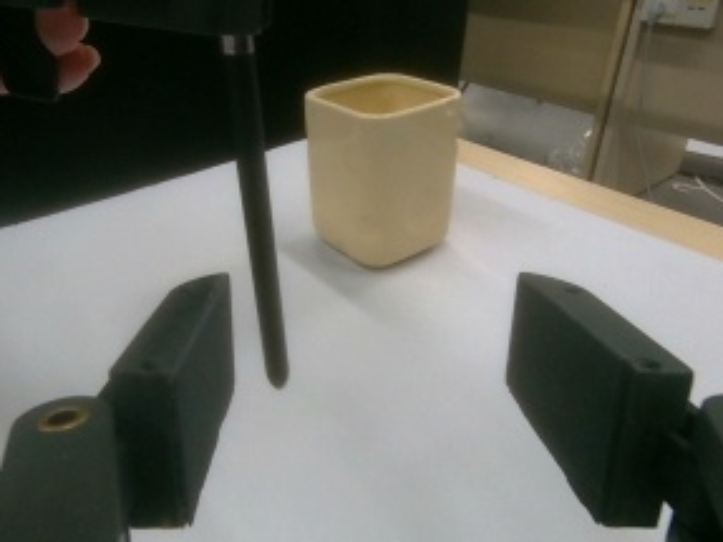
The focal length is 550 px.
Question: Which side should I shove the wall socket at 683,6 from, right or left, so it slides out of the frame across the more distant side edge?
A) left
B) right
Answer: B

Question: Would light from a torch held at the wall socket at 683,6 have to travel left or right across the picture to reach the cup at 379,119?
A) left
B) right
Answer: A

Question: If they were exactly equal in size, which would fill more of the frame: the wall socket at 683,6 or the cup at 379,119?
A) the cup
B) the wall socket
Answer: A

